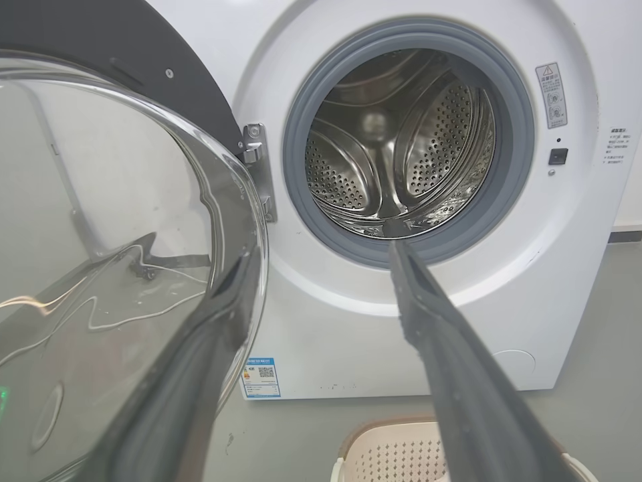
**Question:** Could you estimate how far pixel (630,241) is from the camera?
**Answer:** Approximately 1094 mm.

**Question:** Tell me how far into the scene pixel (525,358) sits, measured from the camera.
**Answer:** 578 mm, roughly.

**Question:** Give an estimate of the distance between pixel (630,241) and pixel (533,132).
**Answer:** Just about 1070 mm.

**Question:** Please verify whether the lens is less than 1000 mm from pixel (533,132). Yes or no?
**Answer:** Yes.

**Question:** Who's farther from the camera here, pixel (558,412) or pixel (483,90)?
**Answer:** It would be pixel (558,412).

